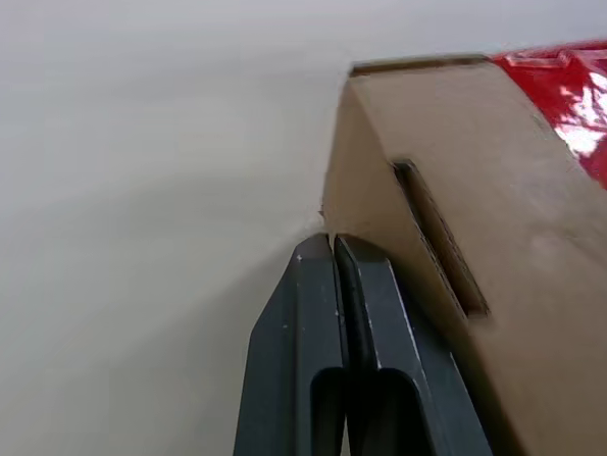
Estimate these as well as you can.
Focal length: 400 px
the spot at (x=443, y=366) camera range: 6 centimeters
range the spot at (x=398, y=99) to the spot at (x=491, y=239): 4 centimeters
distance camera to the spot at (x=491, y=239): 7 centimeters
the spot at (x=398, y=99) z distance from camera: 9 centimeters
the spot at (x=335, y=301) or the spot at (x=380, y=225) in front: The spot at (x=335, y=301)
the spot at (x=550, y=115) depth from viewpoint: 10 centimeters
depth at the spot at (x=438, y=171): 8 centimeters
